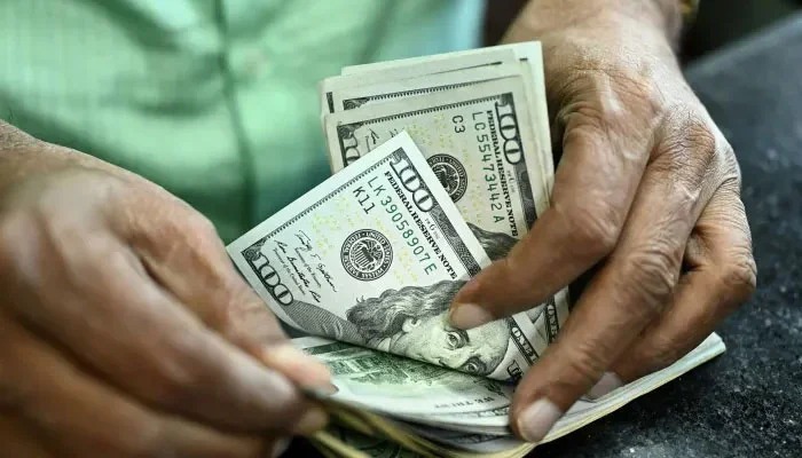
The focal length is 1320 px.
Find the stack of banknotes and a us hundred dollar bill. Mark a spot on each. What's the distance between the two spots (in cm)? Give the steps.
Stack of banknotes: at (417, 252), depth ≈ 42.0 cm
Us hundred dollar bill: at (382, 267), depth ≈ 41.8 cm
Difference across the image ≈ 1.2 cm
Depth difference = 42.0 - 41.8 = 0.2 cm
Straight-line distance = √(difference across the image² + depth difference²) = √(1.2² + 0.2²) = 1.2 cm
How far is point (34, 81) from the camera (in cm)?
42.0
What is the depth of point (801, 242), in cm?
48.6
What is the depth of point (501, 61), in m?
0.43
